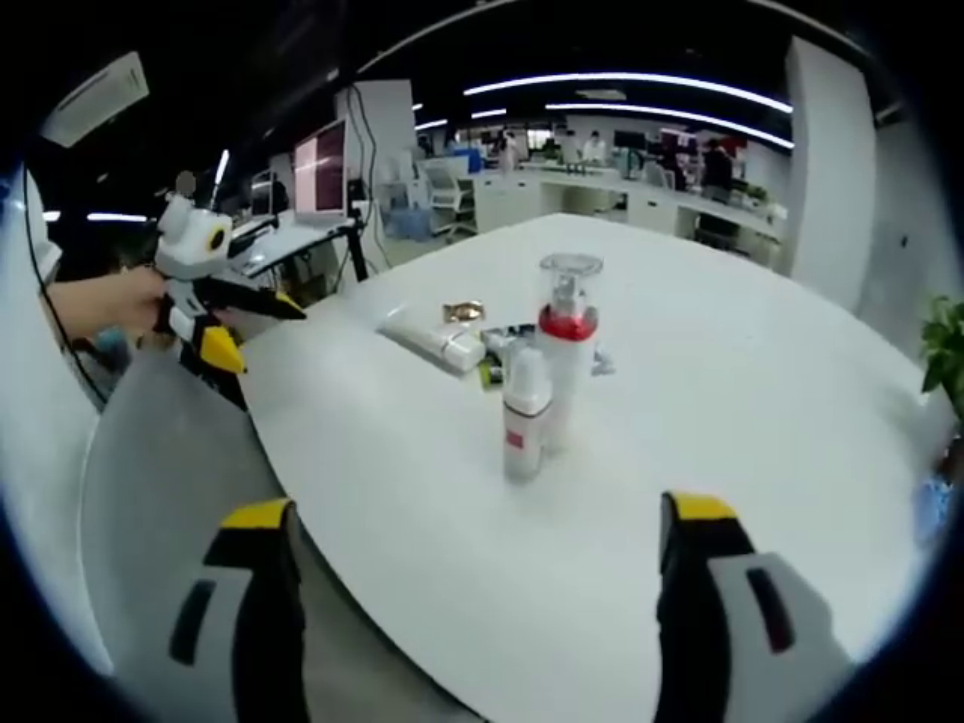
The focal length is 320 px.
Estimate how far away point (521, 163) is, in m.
4.707
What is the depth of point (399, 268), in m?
0.688
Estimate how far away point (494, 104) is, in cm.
424.6
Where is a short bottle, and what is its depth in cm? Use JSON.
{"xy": [527, 392], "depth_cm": 19.7}
